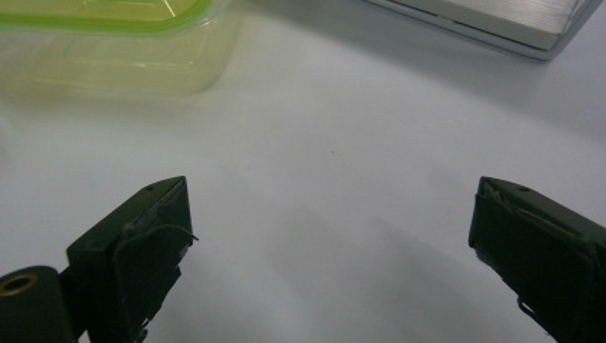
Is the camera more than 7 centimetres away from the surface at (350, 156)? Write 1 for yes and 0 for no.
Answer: 1
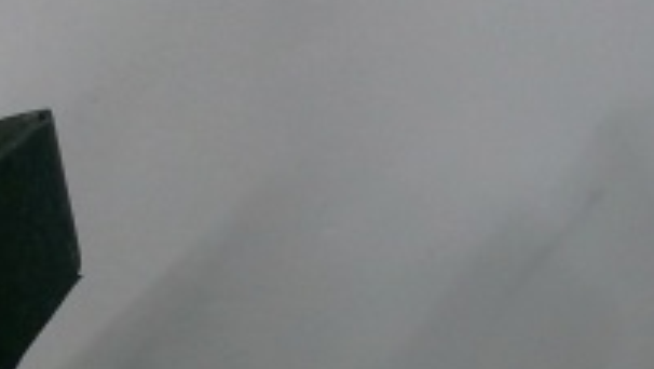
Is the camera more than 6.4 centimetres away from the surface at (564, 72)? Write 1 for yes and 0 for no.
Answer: 1
